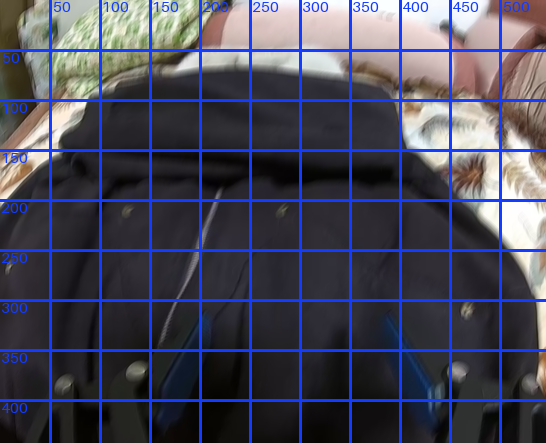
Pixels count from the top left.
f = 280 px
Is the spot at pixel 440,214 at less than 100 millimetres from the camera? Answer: Nope.
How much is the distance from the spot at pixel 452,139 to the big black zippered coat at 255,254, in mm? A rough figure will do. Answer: 414 millimetres.
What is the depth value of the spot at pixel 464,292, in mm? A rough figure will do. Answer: 141 millimetres.
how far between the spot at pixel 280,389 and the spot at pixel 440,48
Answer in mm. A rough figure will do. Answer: 842 millimetres.
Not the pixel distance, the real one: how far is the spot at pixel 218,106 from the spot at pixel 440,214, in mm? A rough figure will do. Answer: 229 millimetres.
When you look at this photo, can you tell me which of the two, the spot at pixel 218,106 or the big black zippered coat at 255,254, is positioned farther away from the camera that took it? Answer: The spot at pixel 218,106.
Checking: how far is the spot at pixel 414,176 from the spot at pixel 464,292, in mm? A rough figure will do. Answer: 137 millimetres.
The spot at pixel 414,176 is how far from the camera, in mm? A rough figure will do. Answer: 243 millimetres.
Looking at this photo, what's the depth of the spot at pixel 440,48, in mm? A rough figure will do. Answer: 550 millimetres.
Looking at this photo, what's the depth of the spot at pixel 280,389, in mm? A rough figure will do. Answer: 118 millimetres.
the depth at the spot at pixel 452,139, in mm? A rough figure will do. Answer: 389 millimetres.
